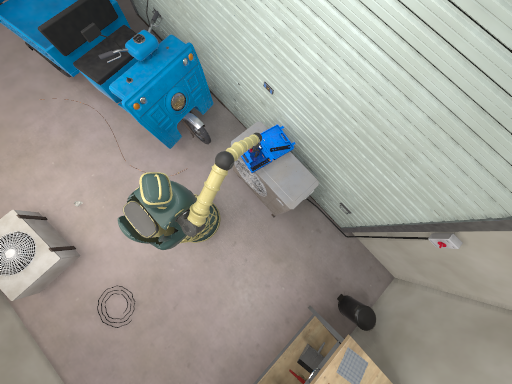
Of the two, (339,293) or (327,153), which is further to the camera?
(339,293)

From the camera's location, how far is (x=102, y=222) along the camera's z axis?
2.34 meters

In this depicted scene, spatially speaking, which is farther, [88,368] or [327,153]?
[88,368]

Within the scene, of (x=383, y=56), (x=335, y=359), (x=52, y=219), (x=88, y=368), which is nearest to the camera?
(x=383, y=56)

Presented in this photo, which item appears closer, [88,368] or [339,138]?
[339,138]

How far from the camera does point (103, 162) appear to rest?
2.50 metres

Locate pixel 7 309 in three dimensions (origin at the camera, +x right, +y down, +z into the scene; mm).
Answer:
(-2689, 1271, 2014)

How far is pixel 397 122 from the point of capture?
1.10 meters

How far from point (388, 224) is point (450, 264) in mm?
554

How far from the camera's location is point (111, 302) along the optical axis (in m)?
2.16

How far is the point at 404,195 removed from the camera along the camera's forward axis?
4.674 ft

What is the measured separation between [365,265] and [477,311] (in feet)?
3.35

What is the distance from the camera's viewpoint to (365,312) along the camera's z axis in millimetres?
2040

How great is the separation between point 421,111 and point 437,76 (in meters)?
0.18

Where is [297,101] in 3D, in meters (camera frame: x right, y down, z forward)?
(0.361, -0.788, 1.621)

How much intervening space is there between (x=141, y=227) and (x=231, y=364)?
207.3cm

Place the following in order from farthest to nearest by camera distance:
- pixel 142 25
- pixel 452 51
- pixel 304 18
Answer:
pixel 142 25 > pixel 304 18 > pixel 452 51

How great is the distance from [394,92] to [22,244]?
3.51 metres

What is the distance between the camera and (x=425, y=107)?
95.1 centimetres

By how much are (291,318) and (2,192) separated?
389.8 cm

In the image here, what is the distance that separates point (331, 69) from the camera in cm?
120.4

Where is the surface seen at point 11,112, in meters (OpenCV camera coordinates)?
(-3.316, -1.078, 2.525)

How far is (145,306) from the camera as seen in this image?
2.18 meters
